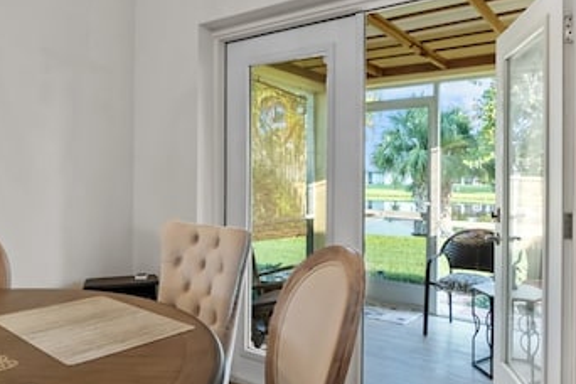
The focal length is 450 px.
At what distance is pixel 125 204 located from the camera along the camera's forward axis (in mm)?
3173

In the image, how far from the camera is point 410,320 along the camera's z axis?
4.07 metres

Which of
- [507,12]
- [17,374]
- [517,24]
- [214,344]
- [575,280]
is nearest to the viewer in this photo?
[17,374]

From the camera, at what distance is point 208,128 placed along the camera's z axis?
112 inches

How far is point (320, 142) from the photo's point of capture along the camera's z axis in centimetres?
245

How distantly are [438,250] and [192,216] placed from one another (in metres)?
2.65

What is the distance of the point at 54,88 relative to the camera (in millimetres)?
2778

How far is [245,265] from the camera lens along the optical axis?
67.8 inches

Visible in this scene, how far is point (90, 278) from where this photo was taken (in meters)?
2.96

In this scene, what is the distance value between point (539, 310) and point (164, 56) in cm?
262

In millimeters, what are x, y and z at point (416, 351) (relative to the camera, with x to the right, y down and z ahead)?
(958, 1163, 3276)

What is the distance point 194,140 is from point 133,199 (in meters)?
0.73

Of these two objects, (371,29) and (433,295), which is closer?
(371,29)

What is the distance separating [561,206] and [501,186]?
67 centimetres

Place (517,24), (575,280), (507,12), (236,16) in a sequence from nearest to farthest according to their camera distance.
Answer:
(575,280) < (517,24) < (236,16) < (507,12)

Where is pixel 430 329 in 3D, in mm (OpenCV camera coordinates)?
(1229, 1166, 3798)

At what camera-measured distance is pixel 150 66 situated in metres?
3.07

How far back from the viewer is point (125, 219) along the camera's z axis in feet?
10.4

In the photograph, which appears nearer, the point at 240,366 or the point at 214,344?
the point at 214,344

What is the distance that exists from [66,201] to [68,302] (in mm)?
1588

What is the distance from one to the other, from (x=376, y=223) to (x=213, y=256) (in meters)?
3.25

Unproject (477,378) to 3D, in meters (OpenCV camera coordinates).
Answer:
(1.19, 1.16, 2.77)
